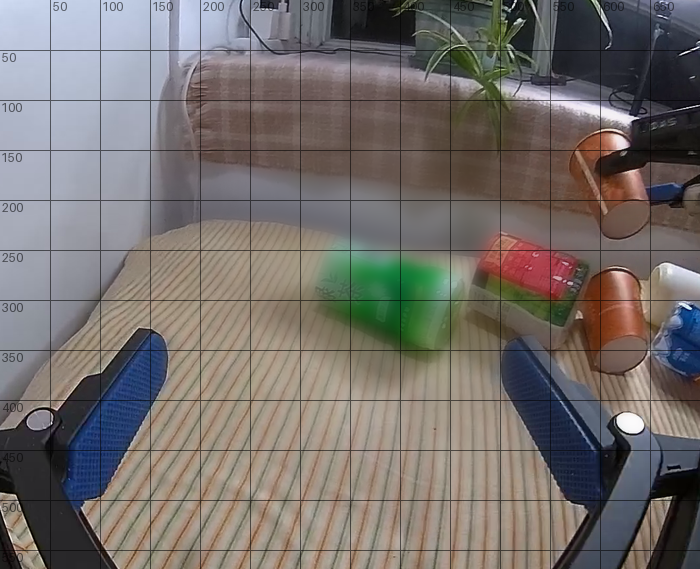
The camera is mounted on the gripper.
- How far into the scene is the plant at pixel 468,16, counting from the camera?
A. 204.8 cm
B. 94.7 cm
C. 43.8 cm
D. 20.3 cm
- C.
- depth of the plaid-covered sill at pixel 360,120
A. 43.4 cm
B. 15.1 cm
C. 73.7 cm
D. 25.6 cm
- A.
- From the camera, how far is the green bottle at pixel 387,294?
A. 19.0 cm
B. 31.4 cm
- B.
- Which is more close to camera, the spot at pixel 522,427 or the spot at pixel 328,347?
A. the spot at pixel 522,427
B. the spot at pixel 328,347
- A.
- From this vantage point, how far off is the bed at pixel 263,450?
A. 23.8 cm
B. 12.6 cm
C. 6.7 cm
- A.
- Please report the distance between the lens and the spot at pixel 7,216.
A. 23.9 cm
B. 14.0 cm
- A.
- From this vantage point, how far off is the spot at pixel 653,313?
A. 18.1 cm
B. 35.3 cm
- B.
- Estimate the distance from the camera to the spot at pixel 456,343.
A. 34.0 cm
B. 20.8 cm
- A.
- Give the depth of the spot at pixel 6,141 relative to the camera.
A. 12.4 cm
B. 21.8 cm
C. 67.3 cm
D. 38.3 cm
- B.
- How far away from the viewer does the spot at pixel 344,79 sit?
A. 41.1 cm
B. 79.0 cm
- A.
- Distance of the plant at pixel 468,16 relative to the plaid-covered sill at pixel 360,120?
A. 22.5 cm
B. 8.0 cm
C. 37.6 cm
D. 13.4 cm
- A.
